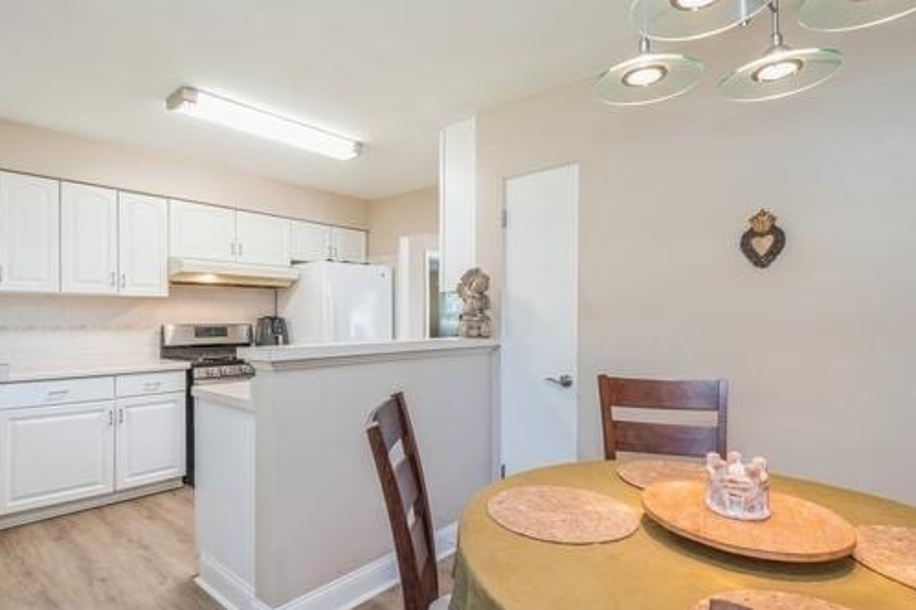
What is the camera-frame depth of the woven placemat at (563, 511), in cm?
120.6
